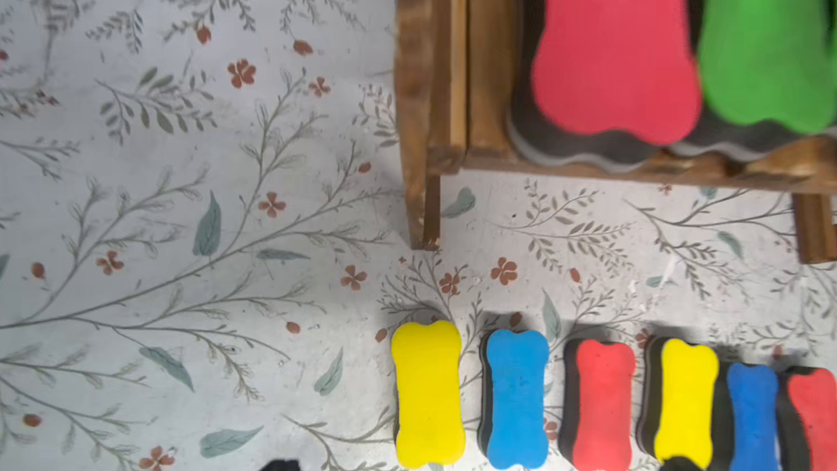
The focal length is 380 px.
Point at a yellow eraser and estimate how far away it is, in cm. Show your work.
Pixel: (426, 348)
Edge pixels: (398, 396), (459, 393)
Apparent size = sqrt((459 - 398)^2 + (396 - 393)^2) = 61 px
Real size: about 3.3 cm
Depth = focal length * real size / apparent size = 380 * 3.3 / 61 = 20.6 cm
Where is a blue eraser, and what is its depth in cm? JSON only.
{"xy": [751, 381], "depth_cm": 23.7}
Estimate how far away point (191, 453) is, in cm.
20.1
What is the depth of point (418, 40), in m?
0.072
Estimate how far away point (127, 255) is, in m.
0.209
